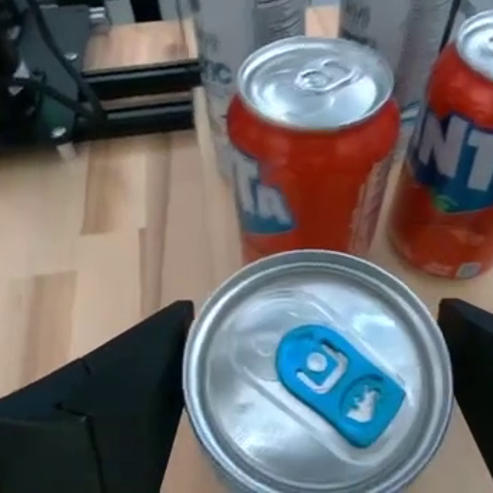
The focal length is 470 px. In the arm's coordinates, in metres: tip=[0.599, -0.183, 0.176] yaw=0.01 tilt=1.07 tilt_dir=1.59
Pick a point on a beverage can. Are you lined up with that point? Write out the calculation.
Beverage can: at (317, 363)
Where the gripper would land if lowered straight down: (322, 314)
Offset right in the picture ~ -0.002 m
Offset up in the picture ~ -0.016 m
Picture right, in the arm's axes = (cos(yaw), sin(yaw)) = (cos(0.01), sin(0.01)) = (1.000, 0.010)
Picture up, in the arm's axes = (-sin(yaw), cos(yaw)) = (-0.010, 1.000)
Move = offset right * picture right + offset up * picture up = -0.002 * (1.000, 0.010) + (-0.016) * (-0.010, 1.000) = (-0.002, -0.016) m
Goal = tip + move = (0.599, -0.183) + (-0.002, -0.016) = (0.597, -0.199) m
Length of the move = sqrt((-0.002)**2 + (-0.016)**2) = 0.016 m
Lined up (within 0.02 m)? 0.016 < 0.02, so yes
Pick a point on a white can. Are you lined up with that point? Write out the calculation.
White can: at (385, 18)
Where the gripper would land if lowered straight down: (322, 314)
Offset right in the picture ~ 0.042 m
Offset up in the picture ~ 0.171 m
Picture right, in the arm's axes = (cos(yaw), sin(yaw)) = (cos(0.01), sin(0.01)) = (1.000, 0.010)
Picture up, in the arm's axes = (-sin(yaw), cos(yaw)) = (-0.010, 1.000)
Move = offset right * picture right + offset up * picture up = 0.042 * (1.000, 0.010) + 0.171 * (-0.010, 1.000) = (0.040, 0.171) m
Goal = tip + move = (0.599, -0.183) + (0.040, 0.171) = (0.639, -0.012) m
Length of the move = sqrt(0.040**2 + 0.171**2) = 0.176 m
Lined up (within 0.02 m)? 0.176 >= 0.02, so no
